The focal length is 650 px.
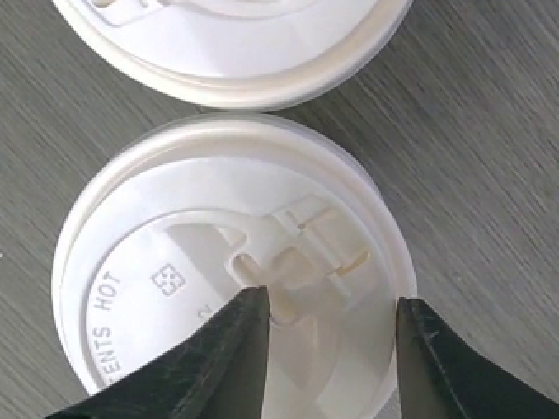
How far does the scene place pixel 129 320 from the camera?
0.153 m

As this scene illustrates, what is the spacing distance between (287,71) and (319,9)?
0.047ft

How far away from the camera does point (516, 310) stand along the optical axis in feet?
0.872

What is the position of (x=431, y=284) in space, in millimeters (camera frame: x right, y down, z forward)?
(64, 32, 266)

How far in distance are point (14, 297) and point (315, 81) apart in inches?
7.67

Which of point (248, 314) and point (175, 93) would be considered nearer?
point (248, 314)

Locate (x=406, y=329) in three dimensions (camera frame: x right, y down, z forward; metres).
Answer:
(0.025, 0.024, 0.125)

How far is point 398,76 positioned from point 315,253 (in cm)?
12.7

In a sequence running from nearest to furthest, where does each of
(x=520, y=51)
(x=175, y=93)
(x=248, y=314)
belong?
(x=248, y=314)
(x=175, y=93)
(x=520, y=51)

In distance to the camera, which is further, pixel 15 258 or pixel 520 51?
pixel 15 258

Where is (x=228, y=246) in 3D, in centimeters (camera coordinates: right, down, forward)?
(-1.1, 0.8, 14.5)

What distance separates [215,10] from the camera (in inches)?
5.32

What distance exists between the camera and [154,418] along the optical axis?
0.257 feet

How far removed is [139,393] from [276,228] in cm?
6.2

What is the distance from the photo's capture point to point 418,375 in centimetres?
10.6

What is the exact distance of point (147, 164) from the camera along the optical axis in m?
0.144

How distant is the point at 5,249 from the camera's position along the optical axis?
27.7cm

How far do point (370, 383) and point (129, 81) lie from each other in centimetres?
16.0

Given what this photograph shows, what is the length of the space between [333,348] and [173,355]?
56 millimetres

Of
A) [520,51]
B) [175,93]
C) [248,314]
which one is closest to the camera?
[248,314]

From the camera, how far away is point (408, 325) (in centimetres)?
12.3

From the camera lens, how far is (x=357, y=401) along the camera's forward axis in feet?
0.506

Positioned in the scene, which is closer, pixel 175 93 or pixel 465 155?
pixel 175 93
